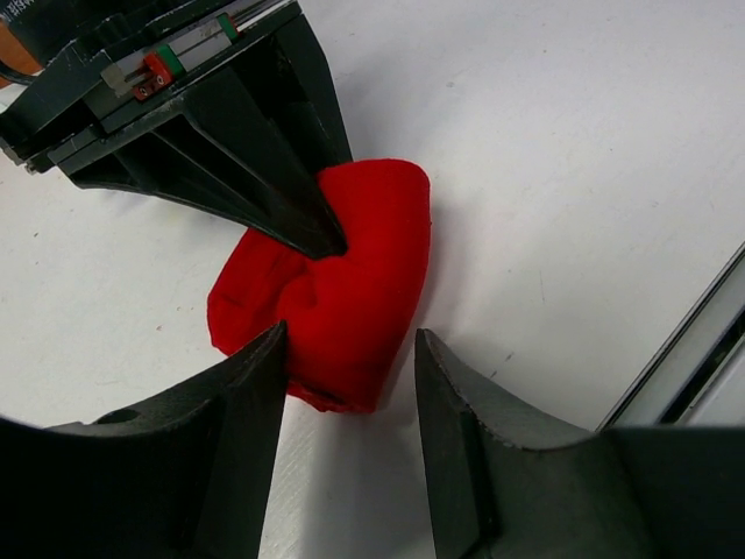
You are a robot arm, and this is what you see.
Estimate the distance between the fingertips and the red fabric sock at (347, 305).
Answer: Around 0.013 metres, I'd say.
